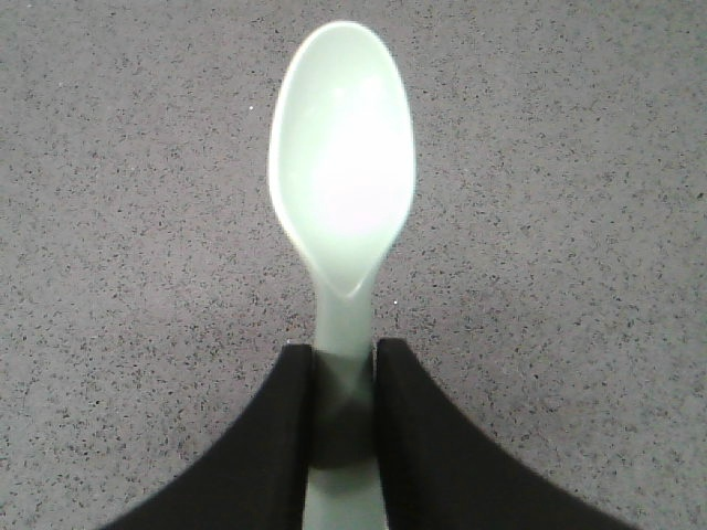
[request] Is it the spot at pixel (438, 469) or the spot at pixel (210, 377) that's closer to the camera?
[reply] The spot at pixel (438, 469).
[request] How much is the distance from the spot at pixel (431, 420) to the spot at pixel (629, 455)? (Unit: metres)
[reply] 0.311 meters.
[request] Quick one: depth of the spot at pixel (139, 444)? (Unit: metres)
[reply] 0.340 meters.
[request] Range to the spot at pixel (629, 455)? (Unit: metres)
[reply] 0.332 meters.
[request] I need the actual distance from the spot at pixel (201, 29) to the spot at pixel (139, 444), not the on-screen one. (Unit: metres)
[reply] 0.334 meters.
